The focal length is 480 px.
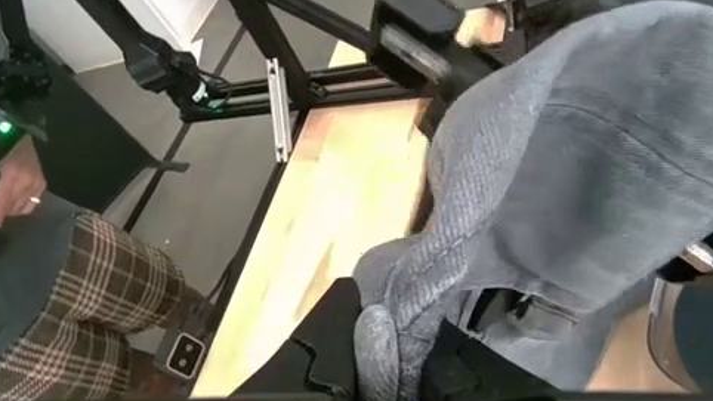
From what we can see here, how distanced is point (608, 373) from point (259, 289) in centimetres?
39.2

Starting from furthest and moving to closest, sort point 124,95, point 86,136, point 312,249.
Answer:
1. point 124,95
2. point 86,136
3. point 312,249

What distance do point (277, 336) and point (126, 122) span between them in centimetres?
270.3

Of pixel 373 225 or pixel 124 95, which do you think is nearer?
pixel 373 225

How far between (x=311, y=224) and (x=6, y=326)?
0.501 m

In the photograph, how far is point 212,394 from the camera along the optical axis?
21.36 inches

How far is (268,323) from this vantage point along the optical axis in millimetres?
574

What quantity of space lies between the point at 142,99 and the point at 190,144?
2.562 ft

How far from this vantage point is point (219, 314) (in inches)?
24.00

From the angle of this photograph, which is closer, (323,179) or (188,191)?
(323,179)

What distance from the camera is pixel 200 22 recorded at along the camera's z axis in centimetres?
331.9

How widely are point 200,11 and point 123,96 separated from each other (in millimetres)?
813

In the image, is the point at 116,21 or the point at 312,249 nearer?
the point at 312,249

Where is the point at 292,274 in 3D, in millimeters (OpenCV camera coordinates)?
(-82, 94, 604)

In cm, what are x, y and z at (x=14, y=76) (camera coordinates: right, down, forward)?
(-39.5, -14.3, 52.6)

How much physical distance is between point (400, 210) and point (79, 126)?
1.990 meters

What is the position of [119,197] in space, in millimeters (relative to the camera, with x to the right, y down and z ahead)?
(-1187, -15, 2313)

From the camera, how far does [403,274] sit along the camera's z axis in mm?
87

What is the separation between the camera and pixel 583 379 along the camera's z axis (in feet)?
1.331

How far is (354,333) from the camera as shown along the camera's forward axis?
0.249ft

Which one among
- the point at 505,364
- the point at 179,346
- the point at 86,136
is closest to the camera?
the point at 505,364

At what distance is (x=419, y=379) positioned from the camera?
0.068m

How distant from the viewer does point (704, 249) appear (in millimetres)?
197
